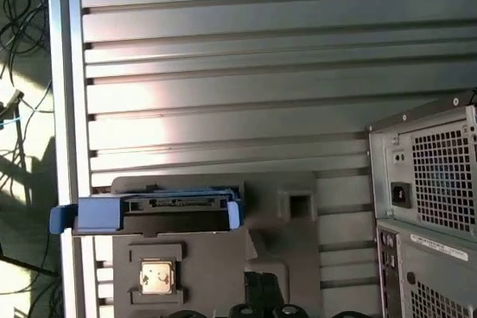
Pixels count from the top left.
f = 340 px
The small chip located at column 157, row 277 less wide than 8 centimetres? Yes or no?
yes

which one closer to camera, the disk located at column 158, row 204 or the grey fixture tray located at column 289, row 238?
disk

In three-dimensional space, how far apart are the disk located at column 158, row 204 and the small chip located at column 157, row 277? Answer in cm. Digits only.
16.3

